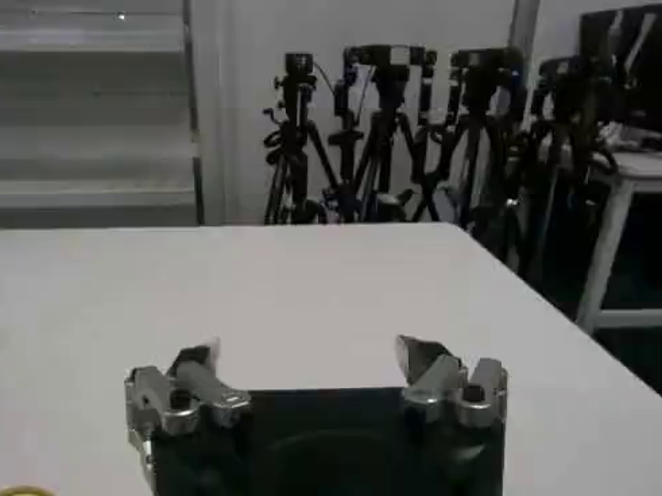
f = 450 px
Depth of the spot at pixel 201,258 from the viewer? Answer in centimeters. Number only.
59
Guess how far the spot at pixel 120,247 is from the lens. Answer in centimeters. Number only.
62
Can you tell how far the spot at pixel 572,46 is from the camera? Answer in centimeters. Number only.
172
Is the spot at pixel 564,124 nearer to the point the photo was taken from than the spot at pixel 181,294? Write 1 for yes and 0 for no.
0
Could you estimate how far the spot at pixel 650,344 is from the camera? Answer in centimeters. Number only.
149
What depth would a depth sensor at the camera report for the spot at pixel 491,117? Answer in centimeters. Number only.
133
